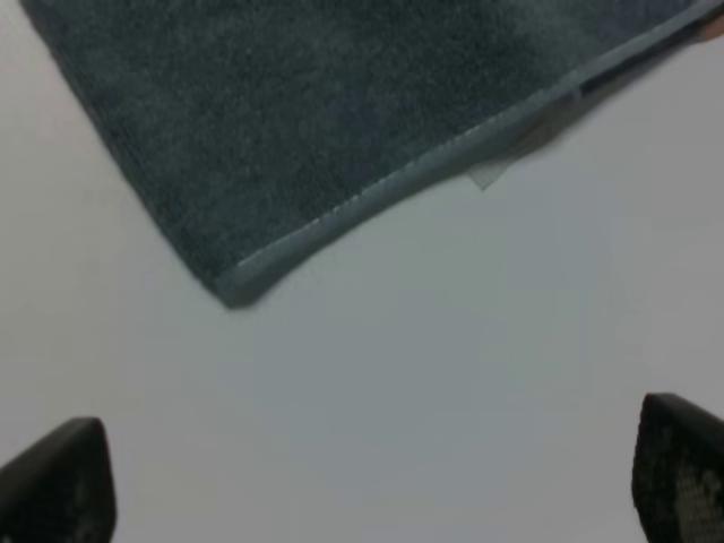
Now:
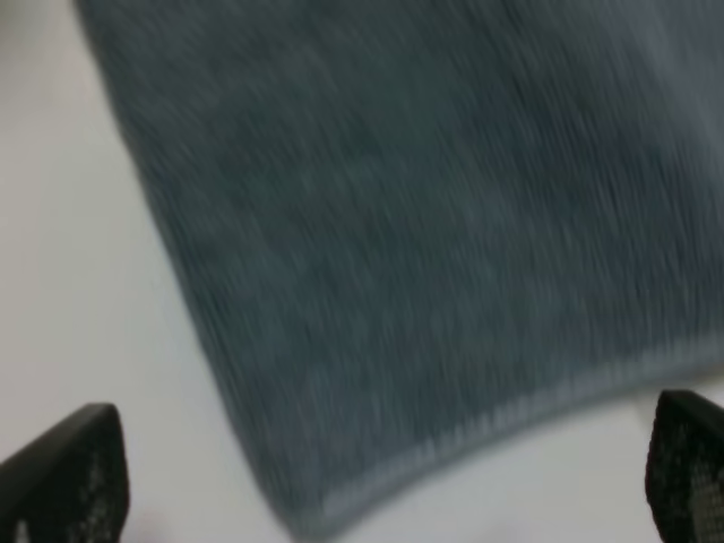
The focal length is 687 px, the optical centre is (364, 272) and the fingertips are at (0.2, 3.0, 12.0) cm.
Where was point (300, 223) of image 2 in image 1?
[182, 69]
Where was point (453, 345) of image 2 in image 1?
[320, 144]
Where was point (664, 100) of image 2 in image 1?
out of view
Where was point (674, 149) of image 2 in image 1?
out of view
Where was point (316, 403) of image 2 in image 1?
[219, 196]
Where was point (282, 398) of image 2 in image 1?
[191, 196]
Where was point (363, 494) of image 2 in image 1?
[269, 256]
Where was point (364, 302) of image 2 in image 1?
[244, 121]
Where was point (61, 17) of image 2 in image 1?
out of view
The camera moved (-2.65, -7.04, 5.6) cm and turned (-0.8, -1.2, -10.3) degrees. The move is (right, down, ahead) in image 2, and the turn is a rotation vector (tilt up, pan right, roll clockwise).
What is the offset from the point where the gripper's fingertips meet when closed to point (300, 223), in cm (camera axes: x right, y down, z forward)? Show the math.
Match in image 1: (182, 69)
Lens distortion: small
Without the rotation = (182, 69) rotated by (0.8, 1.2, 10.3) degrees = (236, 32)
Parallax in y = 32 - 223 = -191 px
Pixels from centre = 32 - 272 = -240 px
Depth = (focal length * move down - pixels from centre * move ahead) / parallax = (687 * (-7.04) - (-240) * 5.6) / (-191) = (-4836.48 - (-1344)) / (-191) = -3492.48 / (-191) = 18.3 cm
Right of the camera = (x - centre x) * depth / focal length = (300 - 364) * 18.3 / 687 = -1.7 cm
Down from the camera = (y - centre y) * depth / focal length = (223 - 272) * 18.3 / 687 = -1.3 cm
From the fingertips = (right, down, depth) - fingertips = (-1.7, -1.3, 18.3) - (0.2, 3.0, 12.0) = (-1.9, -4.3, 6.3) cm
Is that point where the fingertips would close? no
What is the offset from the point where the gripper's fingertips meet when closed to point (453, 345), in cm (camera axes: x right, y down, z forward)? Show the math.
Match in image 1: (320, 144)
Lens distortion: small
Without the rotation = (320, 144) rotated by (0.8, 1.2, 10.3) degrees = (359, 130)
Parallax in y = 130 - 345 = -215 px
Pixels from centre = 130 - 272 = -142 px
Depth = (focal length * move down - pixels from centre * move ahead) / parallax = (687 * (-7.04) - (-142) * 5.6) / (-215) = (-4836.48 - (-795.2)) / (-215) = -4041.28 / (-215) = 18.8 cm
Right of the camera = (x - centre x) * depth / focal length = (453 - 364) * 18.8 / 687 = 2.4 cm
Down from the camera = (y - centre y) * depth / focal length = (345 - 272) * 18.8 / 687 = 2.0 cm
From the fingertips = (right, down, depth) - fingertips = (2.4, 2.0, 18.8) - (0.2, 3.0, 12.0) = (2.2, -1.0, 6.8) cm
Is that point where the fingertips would close? no
